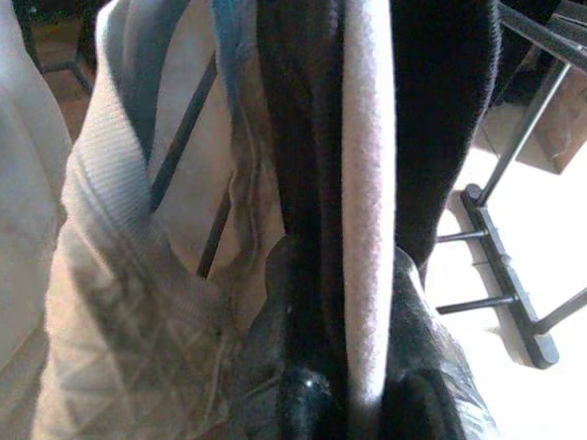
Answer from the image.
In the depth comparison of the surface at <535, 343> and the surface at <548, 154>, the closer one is the surface at <535, 343>.
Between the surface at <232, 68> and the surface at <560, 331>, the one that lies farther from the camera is the surface at <560, 331>.
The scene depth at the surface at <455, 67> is 71 millimetres.
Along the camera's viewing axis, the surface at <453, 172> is 85 millimetres out.
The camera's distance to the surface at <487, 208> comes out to 900 millimetres.
